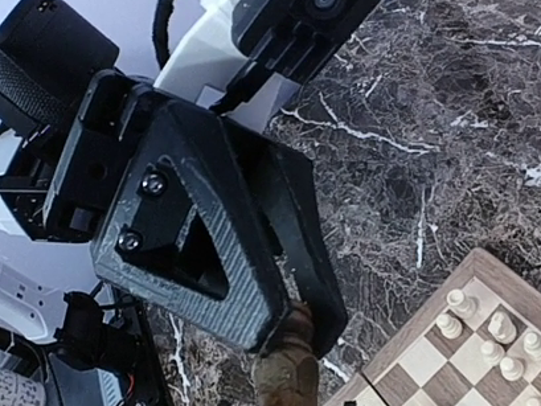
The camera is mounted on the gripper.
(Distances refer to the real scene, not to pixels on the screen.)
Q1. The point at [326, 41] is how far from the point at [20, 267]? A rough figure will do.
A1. 72 centimeters

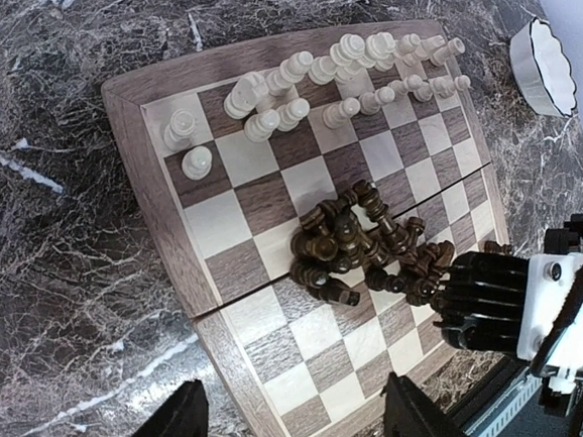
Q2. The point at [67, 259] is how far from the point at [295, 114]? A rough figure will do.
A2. 16 centimeters

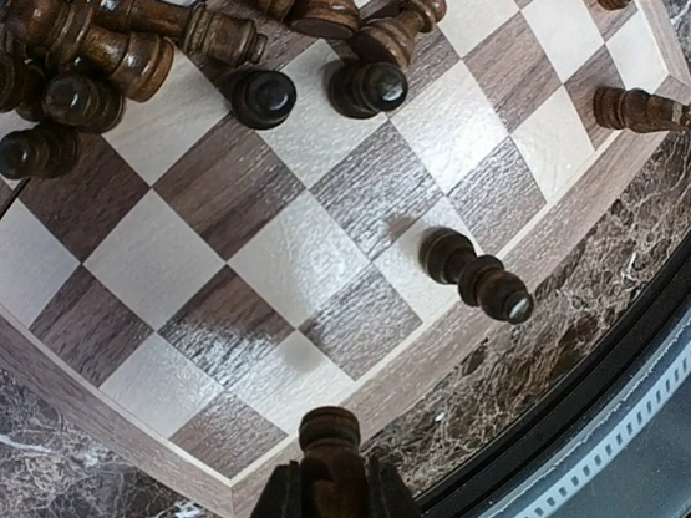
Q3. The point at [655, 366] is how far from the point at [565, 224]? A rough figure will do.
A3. 18 centimeters

